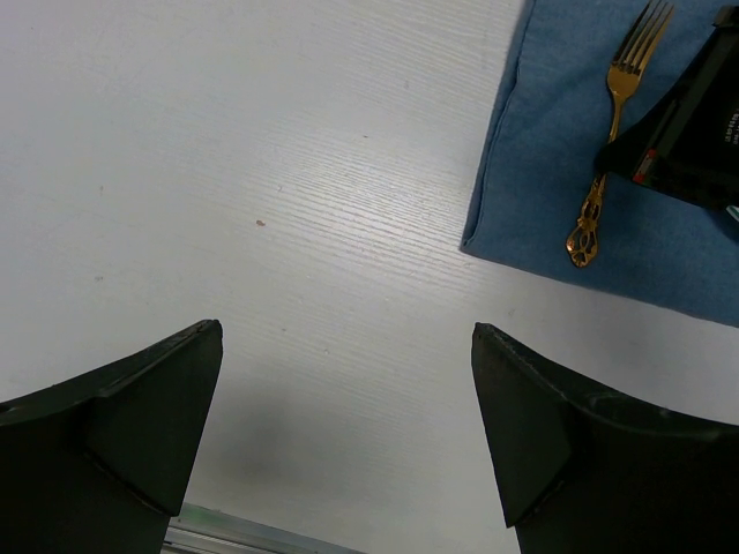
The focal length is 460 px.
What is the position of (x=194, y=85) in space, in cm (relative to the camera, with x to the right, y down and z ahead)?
(-12.2, -14.3, 33.0)

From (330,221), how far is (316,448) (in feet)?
0.547

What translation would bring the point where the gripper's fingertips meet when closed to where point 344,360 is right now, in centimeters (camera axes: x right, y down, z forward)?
(-0.7, 4.1, 18.4)

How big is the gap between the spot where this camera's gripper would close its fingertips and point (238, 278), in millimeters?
199

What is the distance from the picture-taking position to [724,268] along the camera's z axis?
0.358 m

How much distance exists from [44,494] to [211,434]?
0.274 meters

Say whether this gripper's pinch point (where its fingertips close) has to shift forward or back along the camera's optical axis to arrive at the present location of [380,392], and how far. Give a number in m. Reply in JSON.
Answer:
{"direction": "forward", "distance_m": 0.186}

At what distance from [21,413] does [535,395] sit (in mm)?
94

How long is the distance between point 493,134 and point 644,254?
0.152 meters

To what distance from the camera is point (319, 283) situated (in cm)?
33.3

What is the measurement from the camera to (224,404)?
0.326 m

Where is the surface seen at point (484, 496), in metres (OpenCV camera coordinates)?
(0.093, 0.162, 0.339)

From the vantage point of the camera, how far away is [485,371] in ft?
0.433

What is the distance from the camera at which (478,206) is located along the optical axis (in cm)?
34.3

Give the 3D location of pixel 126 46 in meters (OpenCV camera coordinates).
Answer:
(-0.171, -0.171, 0.327)

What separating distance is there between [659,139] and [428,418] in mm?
235

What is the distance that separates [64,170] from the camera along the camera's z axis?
0.321 meters

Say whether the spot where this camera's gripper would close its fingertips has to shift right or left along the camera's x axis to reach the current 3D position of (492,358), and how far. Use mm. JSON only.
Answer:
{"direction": "right", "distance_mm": 42}

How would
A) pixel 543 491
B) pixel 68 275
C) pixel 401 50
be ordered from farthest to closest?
pixel 401 50 → pixel 68 275 → pixel 543 491

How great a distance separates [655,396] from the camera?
353 mm

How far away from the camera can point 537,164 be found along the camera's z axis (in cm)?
34.7

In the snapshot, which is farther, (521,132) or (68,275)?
(521,132)

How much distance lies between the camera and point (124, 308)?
322mm

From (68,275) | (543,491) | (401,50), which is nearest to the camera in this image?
(543,491)

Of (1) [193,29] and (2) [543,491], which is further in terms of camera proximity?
(1) [193,29]

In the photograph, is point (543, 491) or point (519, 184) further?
point (519, 184)

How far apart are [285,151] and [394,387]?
0.192 metres
